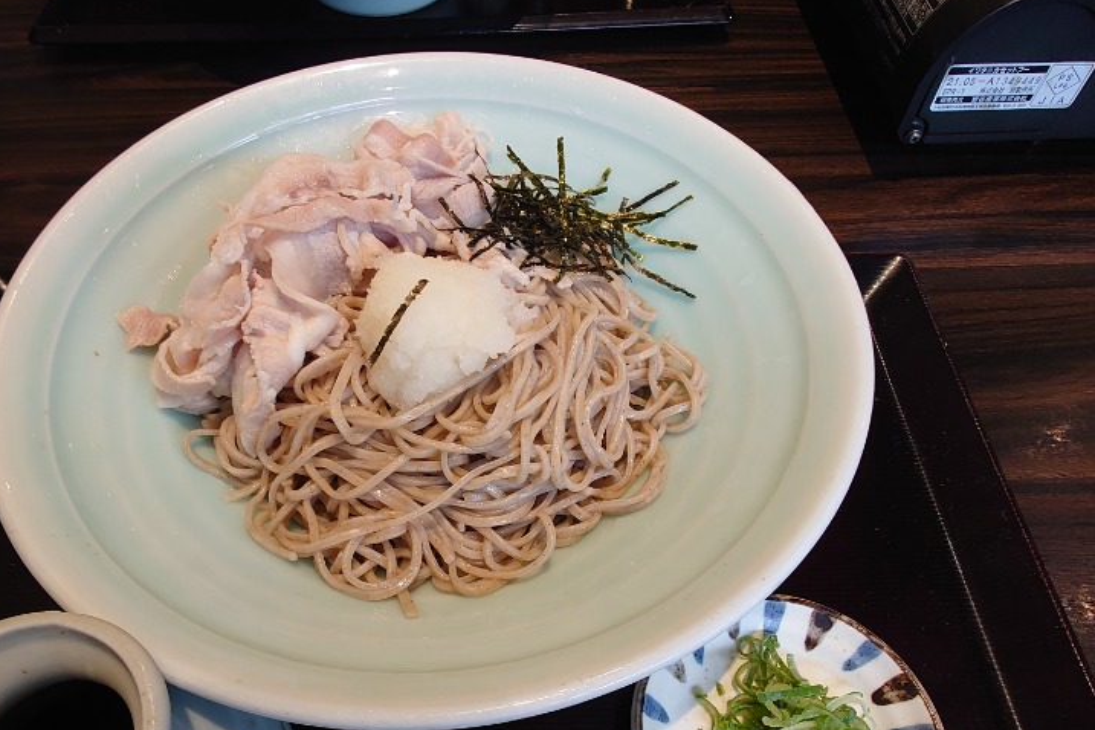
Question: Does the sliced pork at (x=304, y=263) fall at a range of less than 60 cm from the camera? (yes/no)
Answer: Yes

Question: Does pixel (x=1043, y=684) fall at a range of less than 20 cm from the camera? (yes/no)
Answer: No

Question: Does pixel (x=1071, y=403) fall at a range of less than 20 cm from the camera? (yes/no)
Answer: No

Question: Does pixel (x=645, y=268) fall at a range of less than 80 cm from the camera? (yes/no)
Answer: Yes

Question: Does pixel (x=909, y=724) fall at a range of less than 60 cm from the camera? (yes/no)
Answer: Yes

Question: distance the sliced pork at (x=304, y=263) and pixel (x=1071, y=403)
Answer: ~28.3 cm

